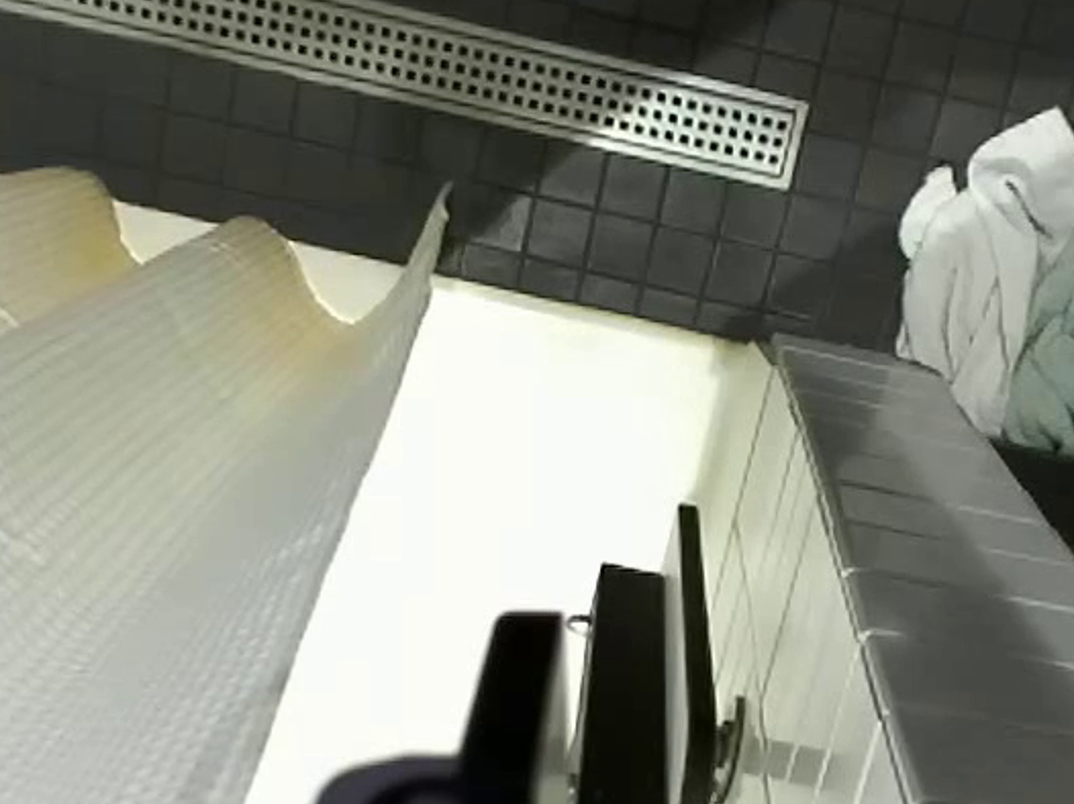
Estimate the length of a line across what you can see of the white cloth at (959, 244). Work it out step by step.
True size ≈ 12.4 cm
Edge pixels: (901, 218), (1037, 279)
Size in the image = √((1037 - 901)² + (279 - 218)²) = 149 px
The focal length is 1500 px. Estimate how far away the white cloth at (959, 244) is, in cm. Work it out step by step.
Depth = focal length · true size / size in the image = 1500 · 12.4 / 149 = 124.8 cm
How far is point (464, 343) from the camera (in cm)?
129.7
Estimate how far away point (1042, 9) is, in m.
1.212
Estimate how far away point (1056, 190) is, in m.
1.231
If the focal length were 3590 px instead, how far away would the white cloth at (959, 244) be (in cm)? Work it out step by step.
Depth = focal length · true size / size in the image = 3590 · 12.4 / 149 = 298.8 cm
